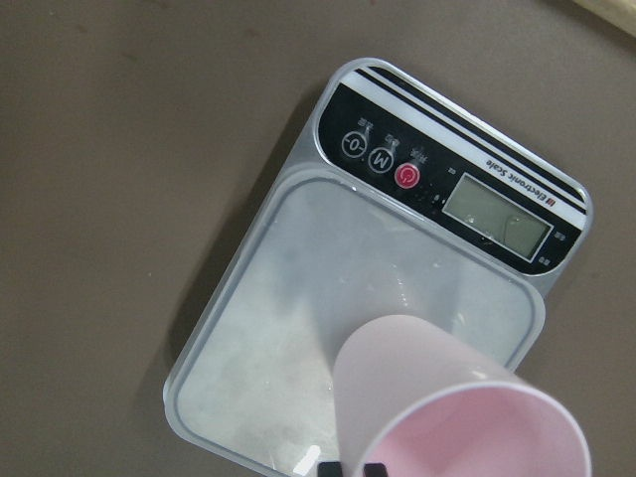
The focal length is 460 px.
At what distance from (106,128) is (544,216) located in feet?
0.71

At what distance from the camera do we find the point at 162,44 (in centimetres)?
21.7

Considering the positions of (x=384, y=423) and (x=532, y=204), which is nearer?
(x=384, y=423)

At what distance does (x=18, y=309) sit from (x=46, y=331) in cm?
1.8

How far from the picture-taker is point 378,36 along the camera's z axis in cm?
22.2

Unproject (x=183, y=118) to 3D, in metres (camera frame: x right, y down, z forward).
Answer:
(-0.066, -0.060, 0.225)

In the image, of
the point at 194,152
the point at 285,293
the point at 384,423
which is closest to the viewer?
the point at 384,423

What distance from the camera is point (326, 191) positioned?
20.0 cm

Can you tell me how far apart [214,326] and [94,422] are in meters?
0.11

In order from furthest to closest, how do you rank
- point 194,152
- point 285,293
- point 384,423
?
point 194,152 → point 285,293 → point 384,423

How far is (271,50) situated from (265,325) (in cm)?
13.0

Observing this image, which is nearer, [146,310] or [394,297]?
[394,297]

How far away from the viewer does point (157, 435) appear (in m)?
0.26

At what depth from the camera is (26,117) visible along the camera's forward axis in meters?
0.22

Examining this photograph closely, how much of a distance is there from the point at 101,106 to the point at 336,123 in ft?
0.37

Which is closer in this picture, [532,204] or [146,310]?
[532,204]

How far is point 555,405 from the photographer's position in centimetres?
16.0

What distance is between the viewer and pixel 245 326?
0.21 meters

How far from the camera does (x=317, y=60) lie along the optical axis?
222 mm

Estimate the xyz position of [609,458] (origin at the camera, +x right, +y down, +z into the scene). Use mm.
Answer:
(182, 136, 286)

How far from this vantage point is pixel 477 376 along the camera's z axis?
15.4cm

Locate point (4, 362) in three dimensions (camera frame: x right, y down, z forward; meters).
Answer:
(-0.168, 0.065, 0.246)

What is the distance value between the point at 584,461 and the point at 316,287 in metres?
0.12
